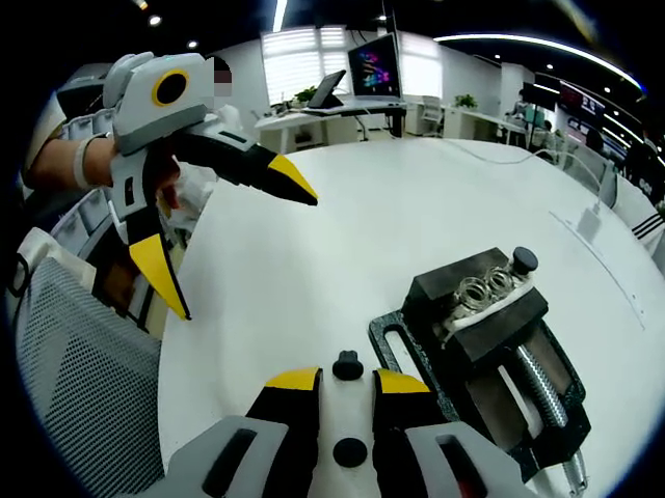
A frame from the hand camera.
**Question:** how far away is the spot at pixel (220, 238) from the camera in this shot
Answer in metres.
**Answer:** ~0.246 m.

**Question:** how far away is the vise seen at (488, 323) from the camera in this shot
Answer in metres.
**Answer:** ~0.093 m.

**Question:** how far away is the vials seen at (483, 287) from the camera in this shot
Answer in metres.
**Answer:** ~0.103 m.

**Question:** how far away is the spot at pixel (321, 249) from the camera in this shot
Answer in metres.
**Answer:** ~0.213 m.

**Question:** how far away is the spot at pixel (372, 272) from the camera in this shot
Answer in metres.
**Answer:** ~0.186 m.

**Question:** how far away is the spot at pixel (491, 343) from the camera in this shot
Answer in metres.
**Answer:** ~0.085 m.

